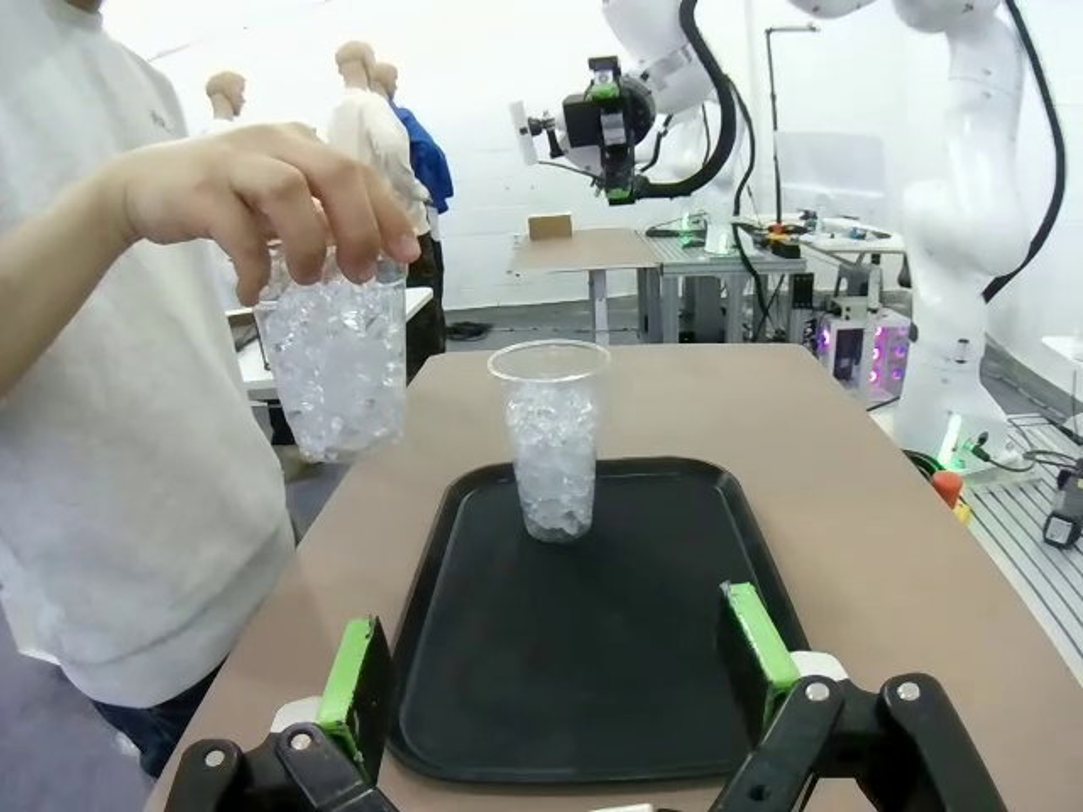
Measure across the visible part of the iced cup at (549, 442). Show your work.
True size ≈ 16.0 cm
Edge pixels: (549, 340), (549, 540)
Size in the image = 540 - 340 = 200 px
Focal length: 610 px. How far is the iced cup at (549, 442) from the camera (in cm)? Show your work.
Depth = focal length × true size / size in the image = 610 × 16.0 / 200 = 48.8 cm
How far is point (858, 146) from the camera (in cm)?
198.3
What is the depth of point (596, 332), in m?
2.686
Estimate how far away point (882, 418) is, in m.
0.889
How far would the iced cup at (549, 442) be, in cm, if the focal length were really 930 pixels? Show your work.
Depth = focal length × true size / size in the image = 930 × 16.0 / 200 = 74.4 cm
